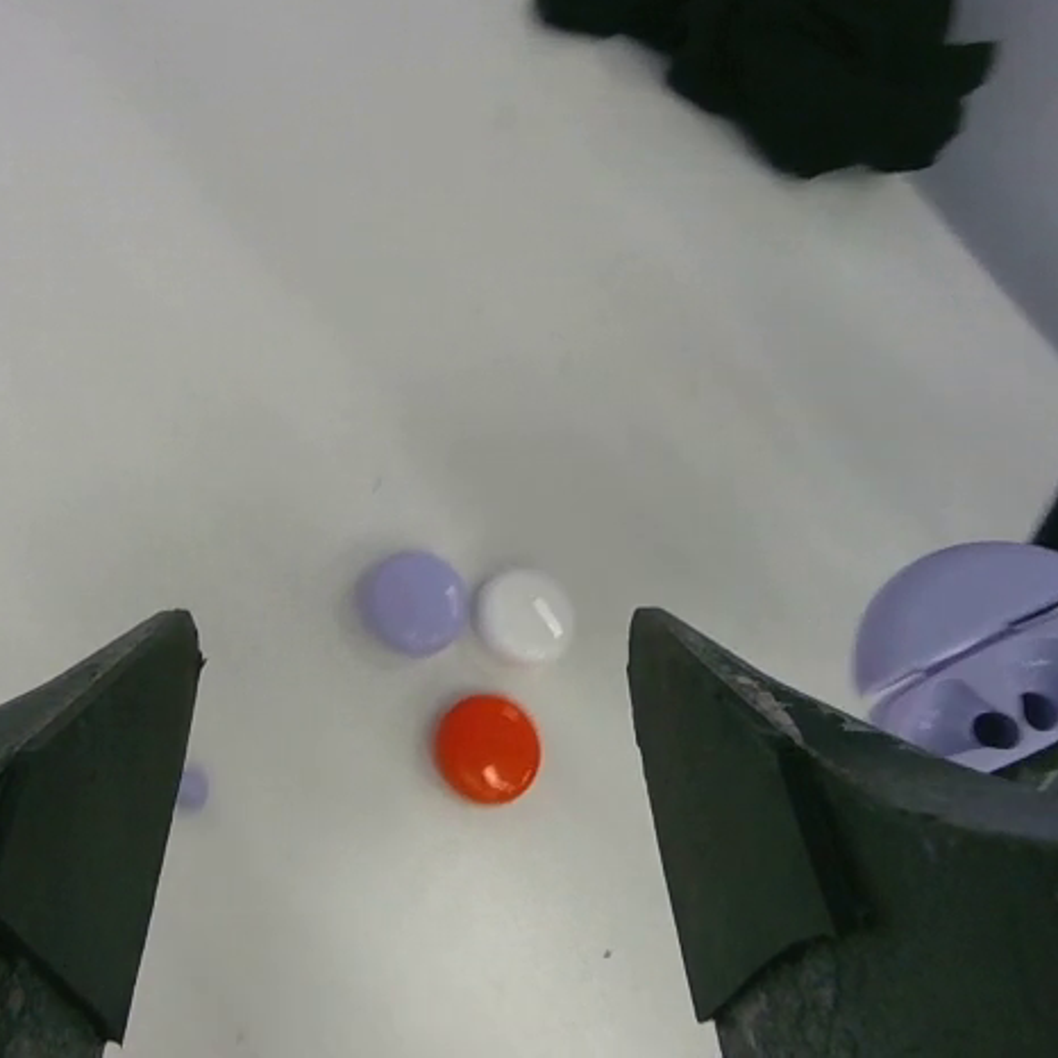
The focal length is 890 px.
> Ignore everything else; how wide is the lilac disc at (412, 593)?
4.9 centimeters
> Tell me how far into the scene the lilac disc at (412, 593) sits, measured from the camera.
40.4 centimeters
